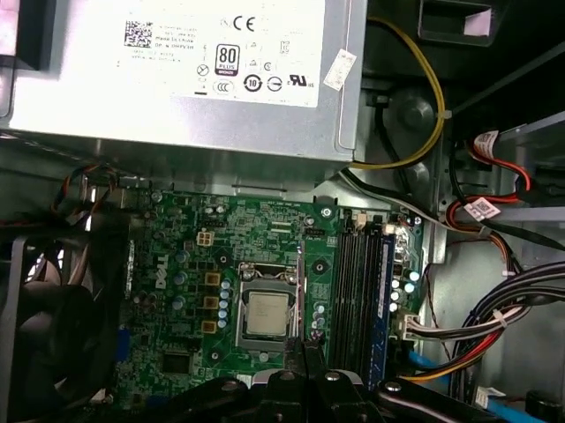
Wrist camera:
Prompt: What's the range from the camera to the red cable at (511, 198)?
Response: ~213 mm

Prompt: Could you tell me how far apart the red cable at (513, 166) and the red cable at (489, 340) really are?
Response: ~111 mm

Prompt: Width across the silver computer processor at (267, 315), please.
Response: ~31 mm

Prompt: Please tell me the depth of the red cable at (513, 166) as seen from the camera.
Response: ~206 mm

